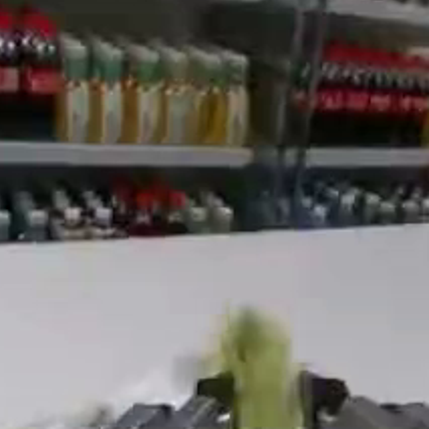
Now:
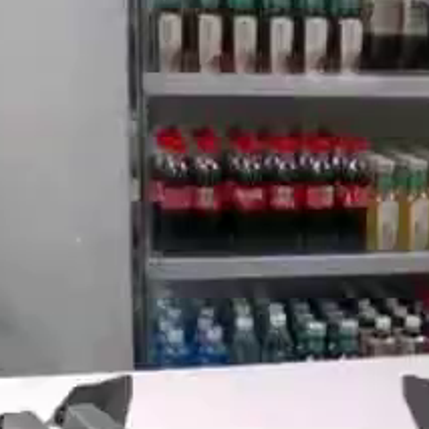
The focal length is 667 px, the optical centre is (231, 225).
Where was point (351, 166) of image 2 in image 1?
[39, 48]
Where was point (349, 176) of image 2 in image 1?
[37, 59]
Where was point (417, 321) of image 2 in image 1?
[108, 213]
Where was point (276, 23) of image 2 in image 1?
out of view
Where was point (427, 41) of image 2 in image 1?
out of view
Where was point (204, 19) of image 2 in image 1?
out of view
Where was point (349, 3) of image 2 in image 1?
out of view
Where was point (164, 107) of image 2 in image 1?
out of view
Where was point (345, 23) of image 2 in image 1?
out of view
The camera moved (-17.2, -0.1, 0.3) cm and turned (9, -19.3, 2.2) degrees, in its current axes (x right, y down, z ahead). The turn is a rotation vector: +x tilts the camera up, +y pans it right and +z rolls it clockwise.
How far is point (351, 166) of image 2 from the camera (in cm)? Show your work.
Match in image 1: (39, 48)
Lens distortion: small
Without the rotation = (39, 48) rotated by (-9, 19.3, -2.2) degrees = (267, 165)
Shift in x = 267 - 351 = -84 px
Pixels from centre = 267 - 231 = 36 px
Depth = (focal length · move right - pixels from centre · move ahead) / shift = (667 · (-17.2) - 36 · 0.3) / (-84) = (-11472.4 - 10.8) / (-84) = -11483.2 / (-84) = 136.7 cm
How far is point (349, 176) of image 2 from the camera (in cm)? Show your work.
Match in image 1: (37, 59)
Lens distortion: small
Without the rotation = (37, 59) rotated by (-9, 19.3, -2.2) degrees = (265, 175)
Shift in x = 265 - 349 = -84 px
Pixels from centre = 265 - 231 = 34 px
Depth = (focal length · move right - pixels from centre · move ahead) / shift = (667 · (-17.2) - 34 · 0.3) / (-84) = (-11472.4 - 10.2) / (-84) = -11482.6 / (-84) = 136.7 cm
